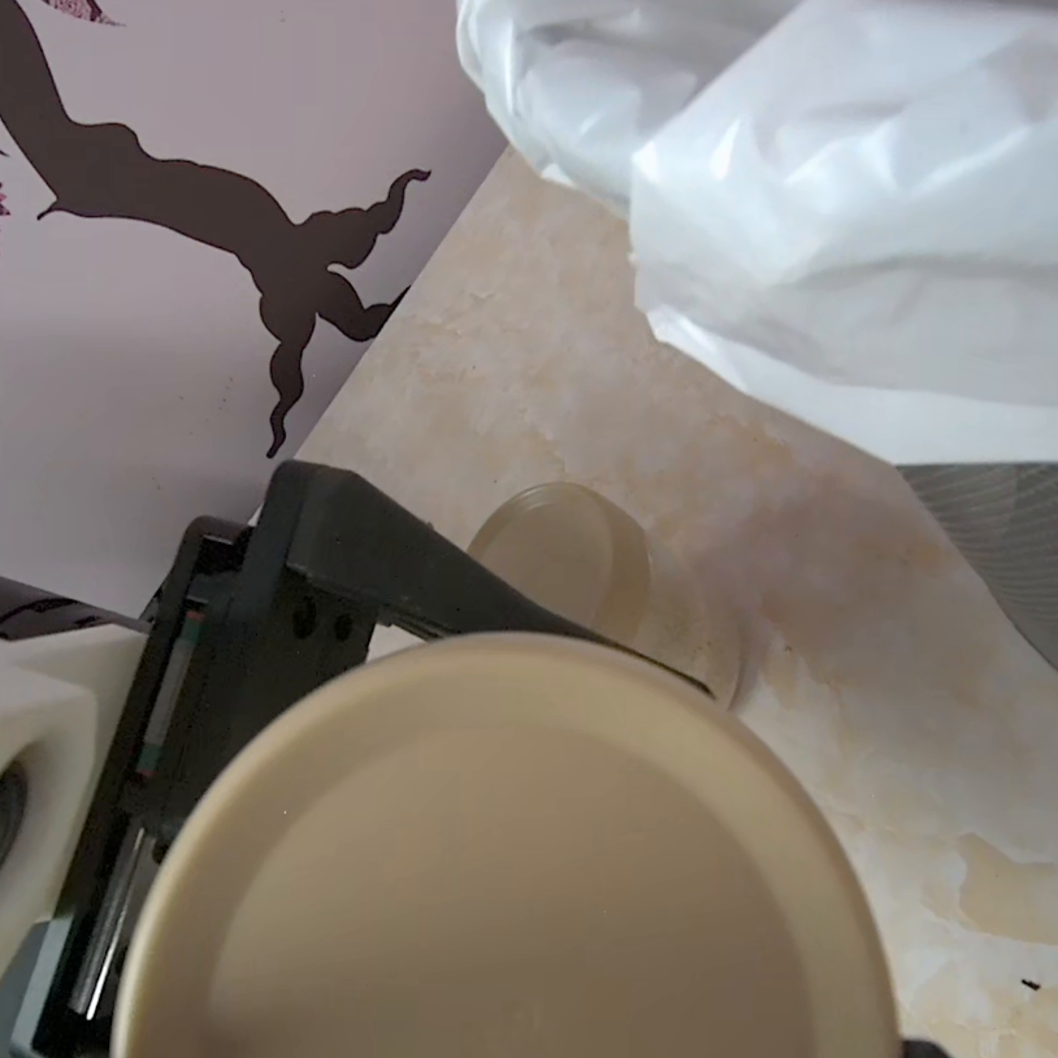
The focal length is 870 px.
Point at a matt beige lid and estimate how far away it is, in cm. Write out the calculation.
Location: (504, 1054)
Edges: (118, 1025), (894, 1025)
Span in the image = 894 − 118 = 776 px
Actual span ≈ 7.7 cm
Distance = focal length × actual span ÷ span in the image = 870 × 7.7 ÷ 776 = 8.6 cm
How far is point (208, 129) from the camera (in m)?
0.615
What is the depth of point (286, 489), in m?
0.165
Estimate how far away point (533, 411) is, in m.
0.543
